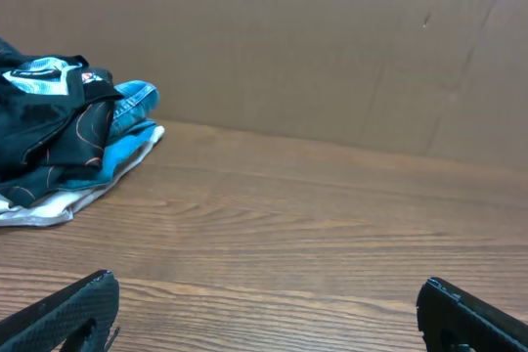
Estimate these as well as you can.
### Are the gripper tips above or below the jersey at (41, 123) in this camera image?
below

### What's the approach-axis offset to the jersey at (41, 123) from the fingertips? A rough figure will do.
0.24 m

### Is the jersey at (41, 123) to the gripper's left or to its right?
left

